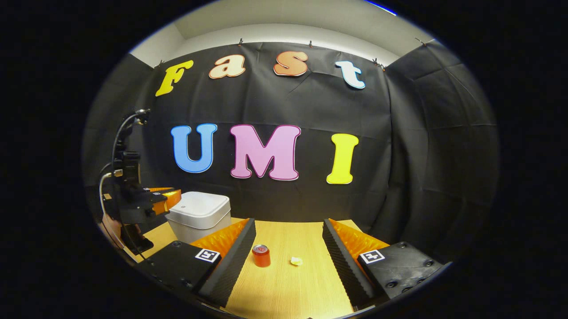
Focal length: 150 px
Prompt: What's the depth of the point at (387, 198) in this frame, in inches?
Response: Depth: 23 in.

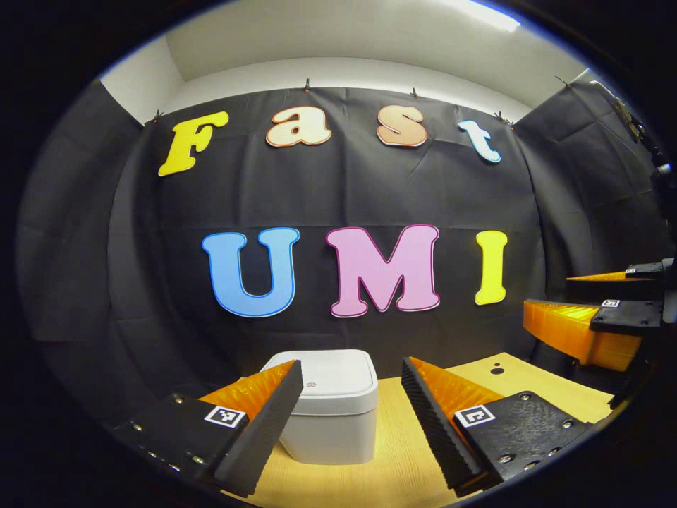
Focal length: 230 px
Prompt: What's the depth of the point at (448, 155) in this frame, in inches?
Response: Depth: 28 in.

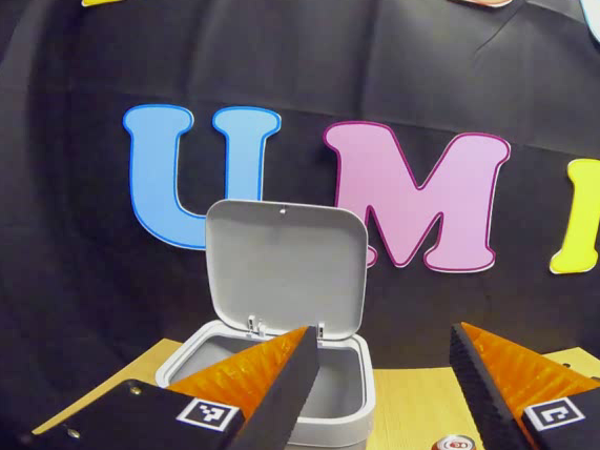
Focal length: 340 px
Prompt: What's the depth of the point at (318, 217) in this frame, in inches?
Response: Depth: 15 in.

